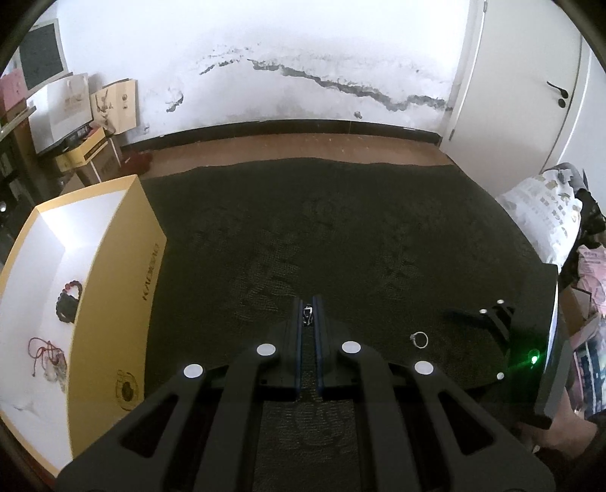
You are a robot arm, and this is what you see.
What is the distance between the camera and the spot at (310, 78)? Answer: 1.179 m
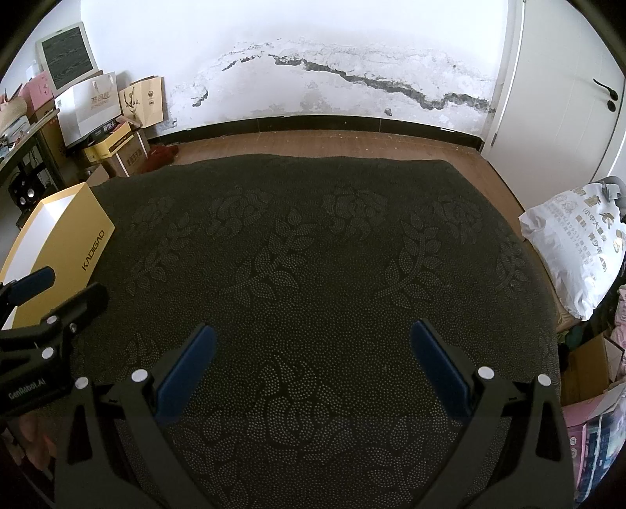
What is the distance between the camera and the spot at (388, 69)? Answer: 1.060 m
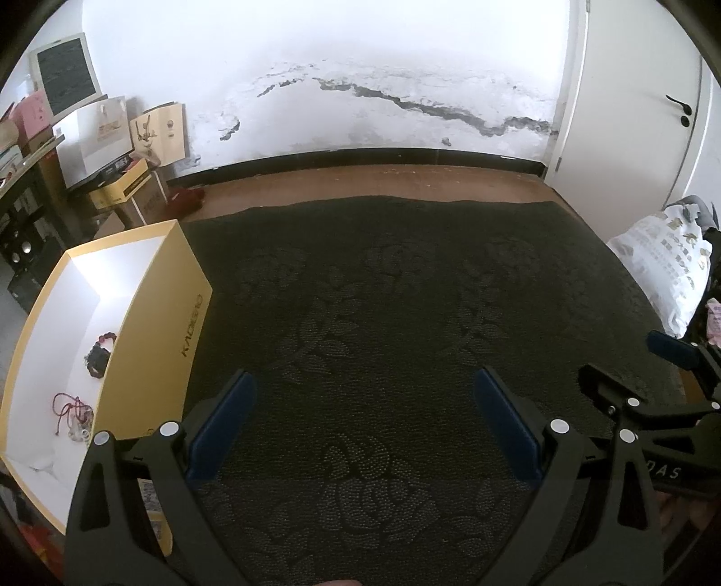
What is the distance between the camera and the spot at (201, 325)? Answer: 0.268 m
